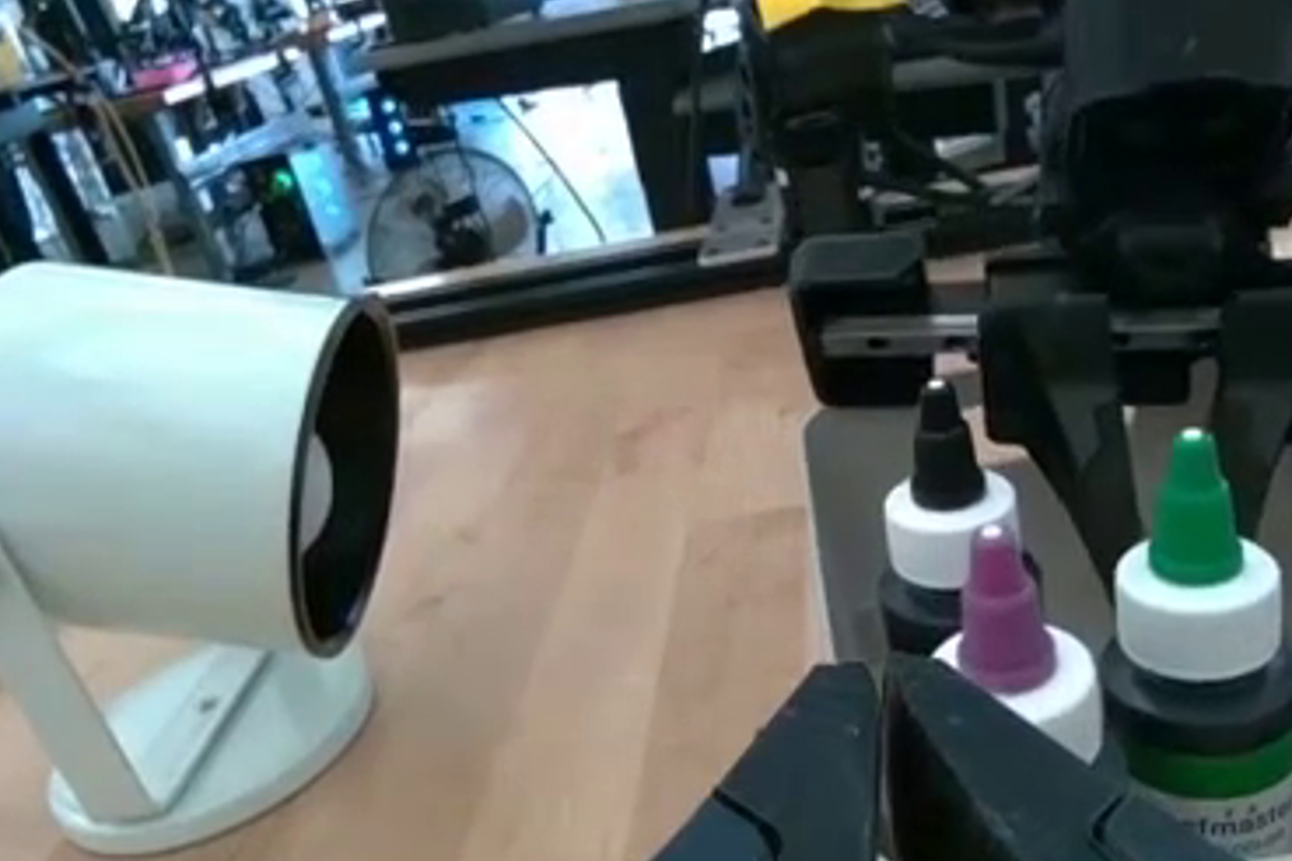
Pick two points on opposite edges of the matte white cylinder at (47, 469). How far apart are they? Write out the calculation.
Actual size ≈ 9.1 cm
Opposite edges: (32, 597), (73, 267)
Size in pixels = √((73 − 32)² + (597 − 267)²) = 333 px
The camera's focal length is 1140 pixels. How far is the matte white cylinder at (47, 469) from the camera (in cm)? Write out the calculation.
Distance from the camera = focal length × actual size / size in pixels = 1140 × 9.1 / 333 = 31.2 cm
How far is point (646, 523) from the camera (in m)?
0.466
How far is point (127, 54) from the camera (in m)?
4.190
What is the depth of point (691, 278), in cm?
71.1
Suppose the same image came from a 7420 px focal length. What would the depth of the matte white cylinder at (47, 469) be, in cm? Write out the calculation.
Distance from the camera = focal length × actual size / size in pixels = 7420 × 9.1 / 333 = 202.8 cm
